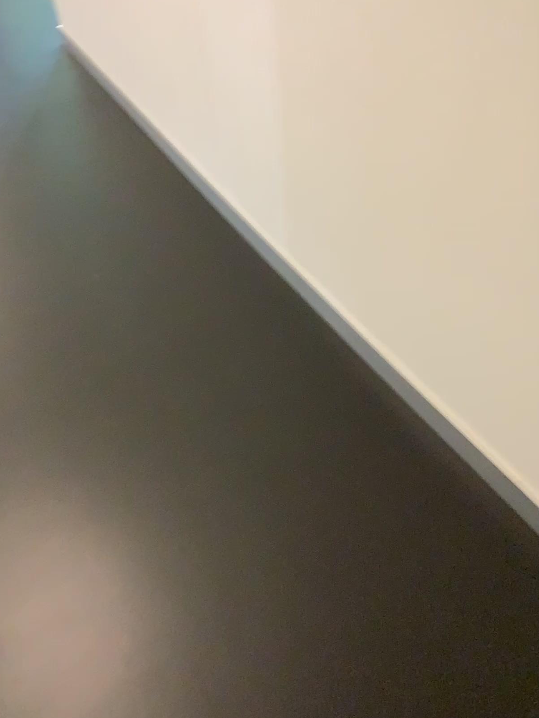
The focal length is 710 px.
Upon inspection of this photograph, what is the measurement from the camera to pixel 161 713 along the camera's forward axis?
128cm

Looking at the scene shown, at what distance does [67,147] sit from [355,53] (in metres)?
1.78

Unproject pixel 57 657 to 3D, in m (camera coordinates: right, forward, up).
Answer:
(-0.40, 1.37, -0.57)

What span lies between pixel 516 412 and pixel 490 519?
0.27m

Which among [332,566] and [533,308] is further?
[332,566]

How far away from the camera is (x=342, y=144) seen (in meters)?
1.51

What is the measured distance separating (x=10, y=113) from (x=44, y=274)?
4.03 ft

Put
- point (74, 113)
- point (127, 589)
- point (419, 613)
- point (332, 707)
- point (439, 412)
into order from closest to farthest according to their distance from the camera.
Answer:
point (332, 707) → point (419, 613) → point (127, 589) → point (439, 412) → point (74, 113)

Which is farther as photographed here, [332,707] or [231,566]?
[231,566]

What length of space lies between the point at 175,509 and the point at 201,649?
32 cm

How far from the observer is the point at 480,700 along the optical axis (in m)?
1.25

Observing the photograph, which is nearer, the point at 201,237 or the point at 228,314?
the point at 228,314

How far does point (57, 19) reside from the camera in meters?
3.69

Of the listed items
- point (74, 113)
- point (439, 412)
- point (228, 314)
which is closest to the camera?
point (439, 412)

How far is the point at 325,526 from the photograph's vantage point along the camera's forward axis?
4.97ft

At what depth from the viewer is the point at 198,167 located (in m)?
2.47

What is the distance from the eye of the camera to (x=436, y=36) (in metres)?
1.12

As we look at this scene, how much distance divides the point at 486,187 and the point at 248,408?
32.9 inches

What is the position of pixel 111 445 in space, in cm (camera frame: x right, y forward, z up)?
(-38, 173, -21)

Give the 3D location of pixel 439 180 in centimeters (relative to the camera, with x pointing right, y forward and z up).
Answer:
(30, 127, 32)

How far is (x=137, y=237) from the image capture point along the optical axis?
2330 millimetres

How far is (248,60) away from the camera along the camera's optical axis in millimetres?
1748

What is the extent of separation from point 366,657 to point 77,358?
43.1 inches
